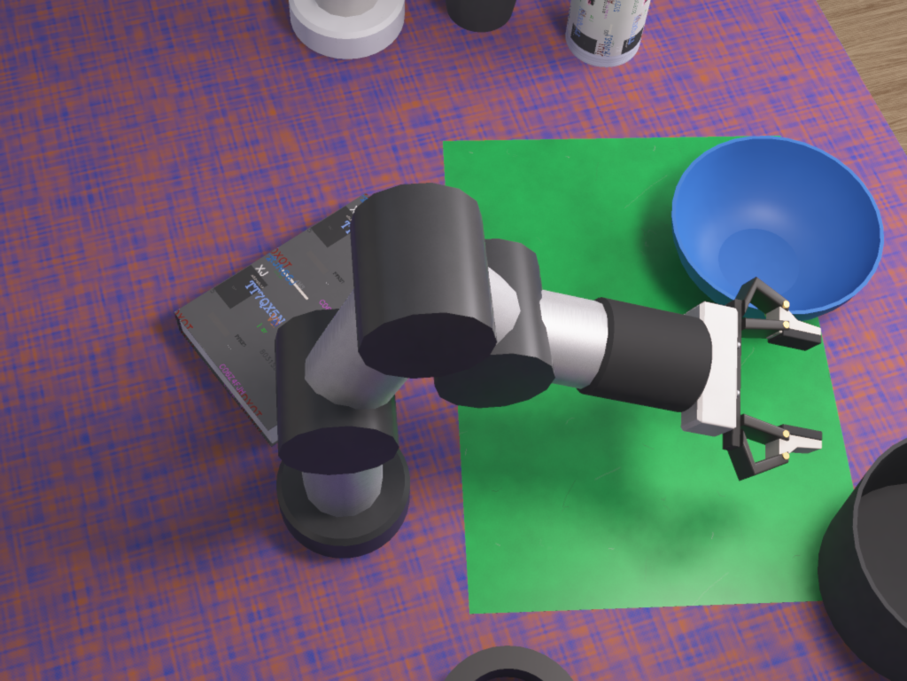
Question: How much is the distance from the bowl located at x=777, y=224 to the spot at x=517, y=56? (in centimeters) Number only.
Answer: 28.6

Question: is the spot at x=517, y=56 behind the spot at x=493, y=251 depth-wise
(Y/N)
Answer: Y

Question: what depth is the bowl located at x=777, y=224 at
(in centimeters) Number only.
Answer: 113.4

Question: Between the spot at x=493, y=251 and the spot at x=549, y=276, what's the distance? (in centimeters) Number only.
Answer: 28.8

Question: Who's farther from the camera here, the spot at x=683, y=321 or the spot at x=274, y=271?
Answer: spot at x=274, y=271

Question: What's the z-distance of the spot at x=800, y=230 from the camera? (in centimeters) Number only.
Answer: 112.9

